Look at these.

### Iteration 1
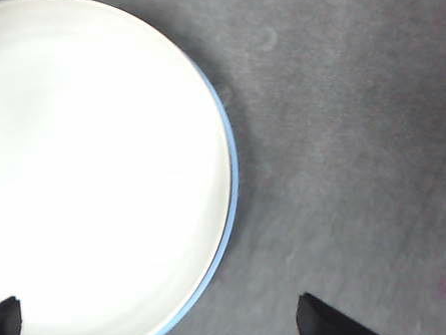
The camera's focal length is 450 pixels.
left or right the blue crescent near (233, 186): right

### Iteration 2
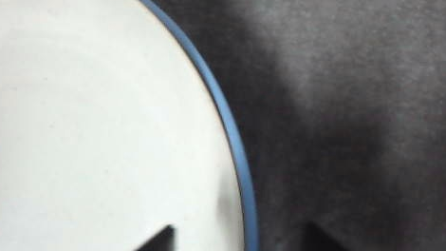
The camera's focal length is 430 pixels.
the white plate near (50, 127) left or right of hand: left
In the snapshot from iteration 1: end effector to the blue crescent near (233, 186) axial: 12 centimetres
